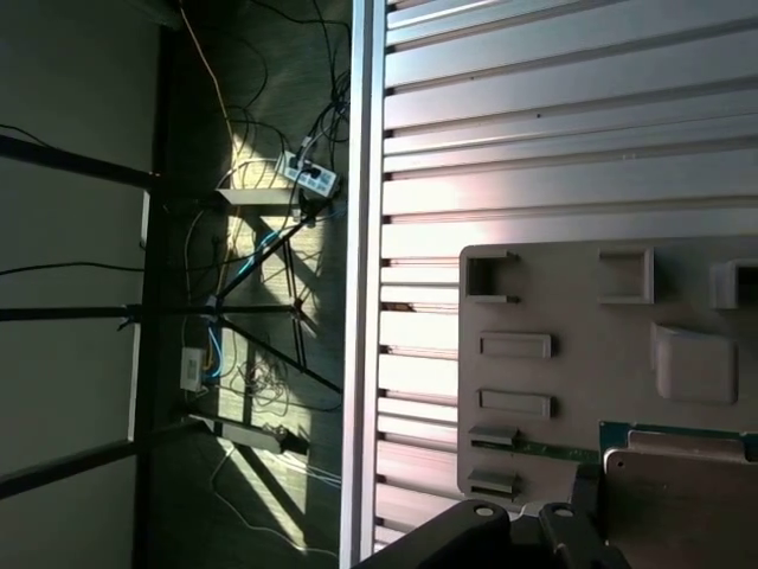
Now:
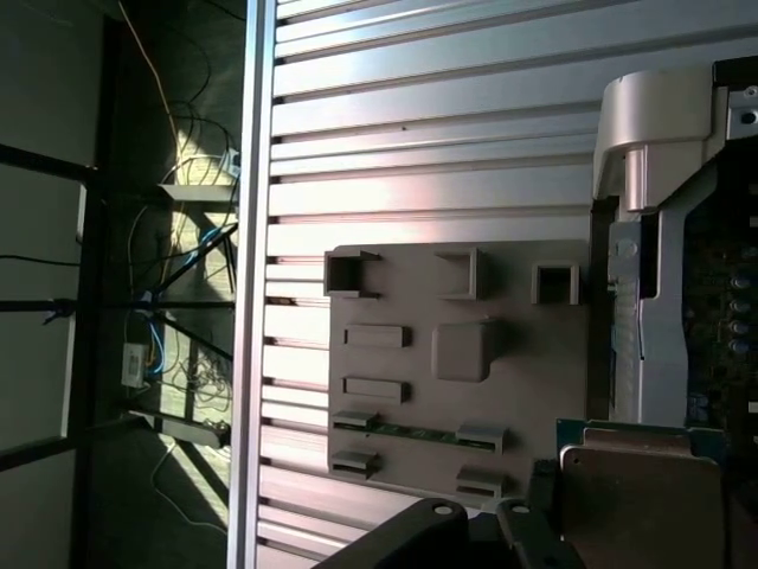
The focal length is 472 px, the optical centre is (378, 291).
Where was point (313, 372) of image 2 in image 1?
[433, 384]
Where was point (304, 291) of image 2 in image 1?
[422, 295]
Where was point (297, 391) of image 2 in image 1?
[415, 404]
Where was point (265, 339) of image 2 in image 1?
[380, 348]
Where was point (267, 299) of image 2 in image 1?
[381, 304]
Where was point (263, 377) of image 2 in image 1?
[378, 389]
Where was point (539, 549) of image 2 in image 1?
on the gripper
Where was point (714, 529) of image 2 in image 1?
out of view
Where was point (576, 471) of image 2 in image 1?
on the gripper
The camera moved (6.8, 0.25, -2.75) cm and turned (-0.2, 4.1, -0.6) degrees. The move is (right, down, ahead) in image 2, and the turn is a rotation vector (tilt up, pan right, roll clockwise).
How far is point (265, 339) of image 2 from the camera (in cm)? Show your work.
In image 1: (380, 348)
Lens distortion: small
Without the rotation = (380, 348) rotated by (0.2, -4.1, 0.6) degrees = (346, 346)
Parallax in x = 346 - 265 = 81 px
Pixels from centre = 346 - 378 = -32 px
Depth = (focal length * move right - pixels from centre * move ahead) / parallax = (472 * 6.8 - (-32) * (-2.75)) / 81 = (3209.6 - 88) / 81 = 3121.6 / 81 = 38.5 cm
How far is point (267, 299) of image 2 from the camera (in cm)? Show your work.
In image 1: (381, 304)
Lens distortion: small
Without the rotation = (381, 304) rotated by (0.2, -4.1, 0.6) degrees = (347, 302)
Parallax in x = 347 - 267 = 80 px
Pixels from centre = 347 - 378 = -31 px
Depth = (focal length * move right - pixels from centre * move ahead) / parallax = (472 * 6.8 - (-31) * (-2.75)) / 80 = (3209.6 - 85.25) / 80 = 3124.35 / 80 = 39.1 cm
